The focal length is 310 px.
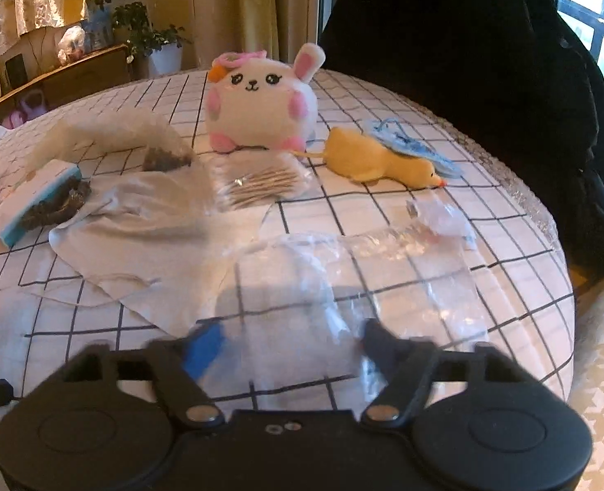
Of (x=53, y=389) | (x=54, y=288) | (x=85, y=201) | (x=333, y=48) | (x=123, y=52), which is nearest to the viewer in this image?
(x=53, y=389)

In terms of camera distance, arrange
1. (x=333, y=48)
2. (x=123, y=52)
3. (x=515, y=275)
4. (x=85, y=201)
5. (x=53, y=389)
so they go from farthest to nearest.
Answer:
(x=123, y=52)
(x=333, y=48)
(x=85, y=201)
(x=515, y=275)
(x=53, y=389)

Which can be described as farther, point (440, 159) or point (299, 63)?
point (440, 159)

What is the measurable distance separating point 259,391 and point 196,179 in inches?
7.56

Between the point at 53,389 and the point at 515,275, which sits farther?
the point at 515,275

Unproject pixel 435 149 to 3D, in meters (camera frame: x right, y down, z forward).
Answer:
(0.157, -0.113, 0.324)

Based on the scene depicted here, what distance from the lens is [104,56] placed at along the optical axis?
1.142 metres

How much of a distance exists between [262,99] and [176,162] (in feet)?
0.346

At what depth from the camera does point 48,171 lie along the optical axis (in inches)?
9.85

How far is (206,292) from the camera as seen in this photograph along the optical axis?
0.183 meters

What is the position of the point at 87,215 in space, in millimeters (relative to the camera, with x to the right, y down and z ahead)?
(-188, -28, 220)

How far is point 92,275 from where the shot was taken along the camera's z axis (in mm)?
186

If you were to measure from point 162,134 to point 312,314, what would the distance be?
251mm

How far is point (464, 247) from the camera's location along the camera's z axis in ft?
0.706

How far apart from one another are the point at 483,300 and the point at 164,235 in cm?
23.7

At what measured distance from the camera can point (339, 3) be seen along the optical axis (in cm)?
58.0

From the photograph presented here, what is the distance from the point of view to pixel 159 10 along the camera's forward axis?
1246mm

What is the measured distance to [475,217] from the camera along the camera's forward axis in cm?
24.2

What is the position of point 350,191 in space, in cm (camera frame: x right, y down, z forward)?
(4.1, -4.6, 25.6)

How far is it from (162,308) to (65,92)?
1755 millimetres

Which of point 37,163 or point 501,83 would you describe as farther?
point 501,83

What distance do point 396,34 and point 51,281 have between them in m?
0.675

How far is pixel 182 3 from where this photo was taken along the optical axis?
4.219 feet
